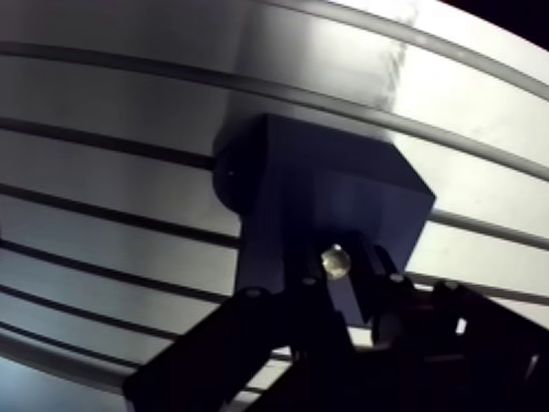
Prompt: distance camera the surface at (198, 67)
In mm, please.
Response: 219

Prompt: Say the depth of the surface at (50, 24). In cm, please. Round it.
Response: 20

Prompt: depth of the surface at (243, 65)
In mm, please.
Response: 213

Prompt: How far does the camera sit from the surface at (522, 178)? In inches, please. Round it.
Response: 10

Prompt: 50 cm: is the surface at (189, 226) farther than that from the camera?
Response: No.

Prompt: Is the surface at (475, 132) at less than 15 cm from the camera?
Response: No.

